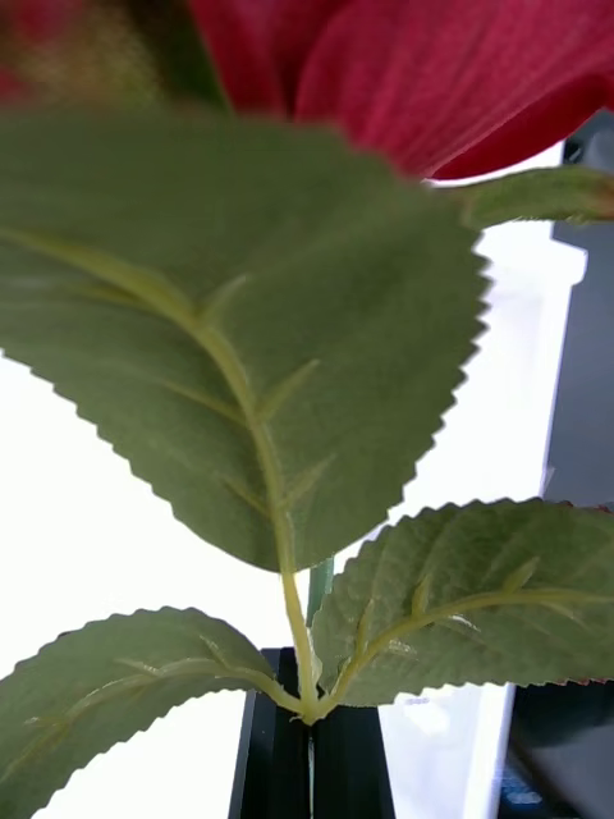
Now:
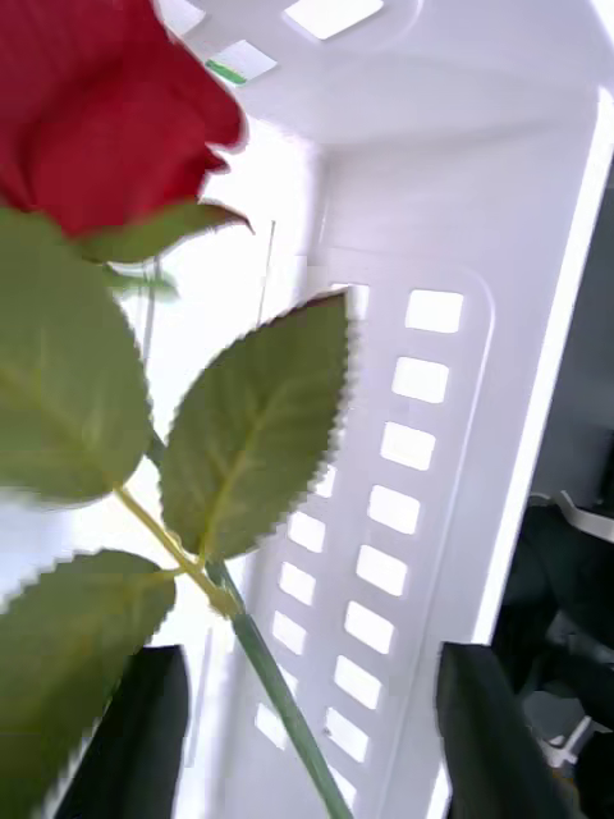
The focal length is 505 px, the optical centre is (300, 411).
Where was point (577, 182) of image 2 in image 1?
[541, 332]
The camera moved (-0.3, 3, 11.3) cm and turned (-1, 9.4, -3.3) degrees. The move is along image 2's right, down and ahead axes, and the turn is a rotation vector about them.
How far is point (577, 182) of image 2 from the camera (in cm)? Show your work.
In image 1: (541, 332)
Lens distortion: small
Corrected for the turn = (541, 332) rotated by (1, -9.4, 3.3) degrees = (450, 339)
Parallax in y = 339 − 182 = 157 px
Pixels from centre = 339 − 411 = -72 px
Depth = (focal length × move down − pixels from centre × move ahead) ÷ parallax = (505 × 3 − (-72) × 11.3) ÷ 157 = (1515 − (-813.6)) ÷ 157 = 2328.6 ÷ 157 = 14.8 cm
